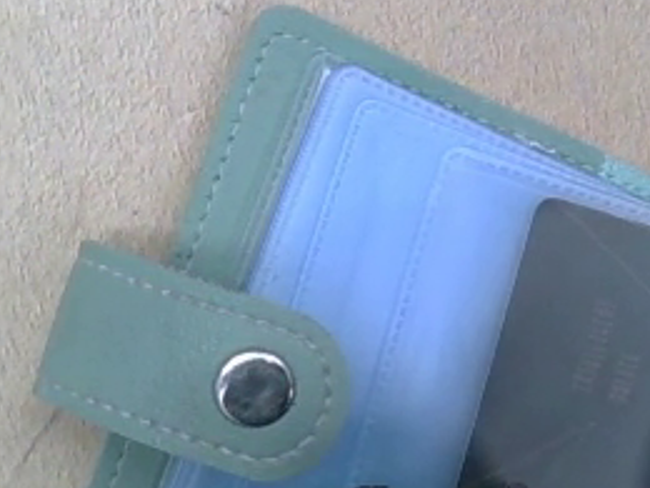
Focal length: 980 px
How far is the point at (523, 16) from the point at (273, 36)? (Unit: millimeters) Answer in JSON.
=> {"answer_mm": 42}
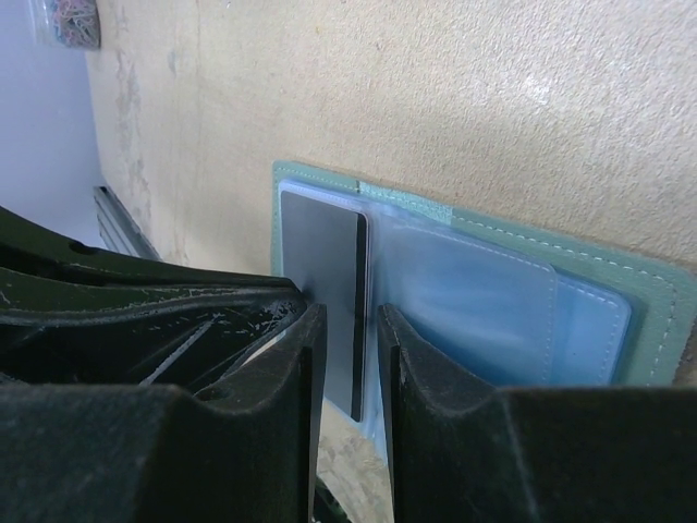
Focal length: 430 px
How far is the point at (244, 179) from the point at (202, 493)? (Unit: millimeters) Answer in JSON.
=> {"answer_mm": 204}
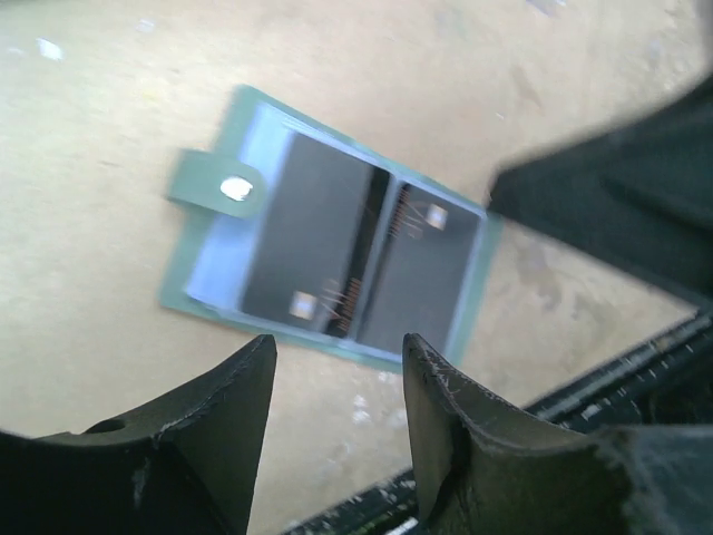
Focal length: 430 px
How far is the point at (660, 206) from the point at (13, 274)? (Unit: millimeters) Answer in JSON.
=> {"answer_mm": 226}
